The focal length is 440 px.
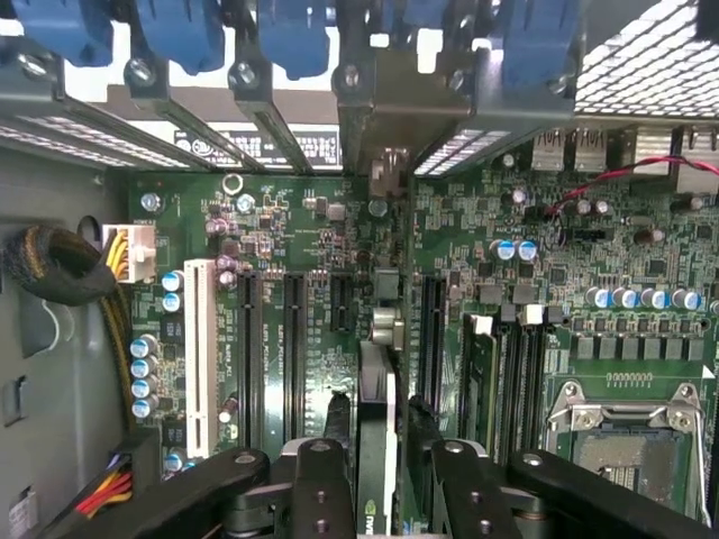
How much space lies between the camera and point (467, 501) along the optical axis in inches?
3.24

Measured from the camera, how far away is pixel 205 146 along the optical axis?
0.138 metres

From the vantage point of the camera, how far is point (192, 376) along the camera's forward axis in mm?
189

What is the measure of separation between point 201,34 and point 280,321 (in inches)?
5.52

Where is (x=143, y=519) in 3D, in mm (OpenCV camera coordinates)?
(-37, 42, 75)

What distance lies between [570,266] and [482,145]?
0.107 m

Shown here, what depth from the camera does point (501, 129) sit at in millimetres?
99

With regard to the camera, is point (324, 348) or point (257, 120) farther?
point (324, 348)

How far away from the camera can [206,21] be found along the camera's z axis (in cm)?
7.3

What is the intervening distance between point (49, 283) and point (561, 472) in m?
0.150

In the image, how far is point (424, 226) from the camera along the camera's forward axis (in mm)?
197

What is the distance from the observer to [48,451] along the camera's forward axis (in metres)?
0.157

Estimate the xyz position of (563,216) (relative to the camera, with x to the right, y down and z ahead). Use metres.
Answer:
(0.092, -0.026, 0.197)

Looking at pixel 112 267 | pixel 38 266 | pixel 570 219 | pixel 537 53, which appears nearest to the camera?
pixel 537 53

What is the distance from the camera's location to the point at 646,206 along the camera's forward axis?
199mm

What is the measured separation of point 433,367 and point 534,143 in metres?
0.105

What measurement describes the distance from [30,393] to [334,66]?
0.147 metres

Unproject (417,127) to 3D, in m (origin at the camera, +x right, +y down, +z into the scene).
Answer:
(0.014, -0.034, 0.102)

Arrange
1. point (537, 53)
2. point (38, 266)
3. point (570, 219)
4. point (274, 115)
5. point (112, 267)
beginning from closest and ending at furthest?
point (537, 53) → point (274, 115) → point (38, 266) → point (112, 267) → point (570, 219)

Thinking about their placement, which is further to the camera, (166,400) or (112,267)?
(166,400)

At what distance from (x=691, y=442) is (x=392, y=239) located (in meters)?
0.173

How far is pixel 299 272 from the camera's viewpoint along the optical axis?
19.7 cm

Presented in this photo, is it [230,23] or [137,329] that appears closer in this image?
[230,23]
